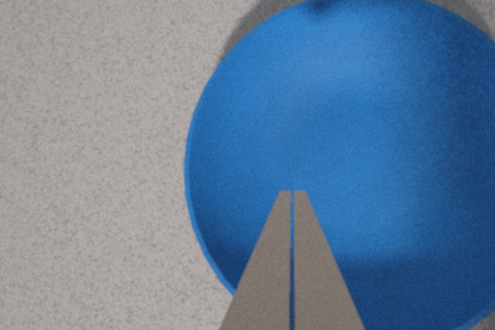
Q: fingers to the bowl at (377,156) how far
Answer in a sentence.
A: That's about 13.4 cm.
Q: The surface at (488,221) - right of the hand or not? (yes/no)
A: Yes
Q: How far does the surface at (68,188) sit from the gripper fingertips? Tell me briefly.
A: 23.3 cm from the fingertips.
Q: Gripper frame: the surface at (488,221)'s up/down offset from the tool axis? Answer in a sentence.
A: It's 5.6 cm down.
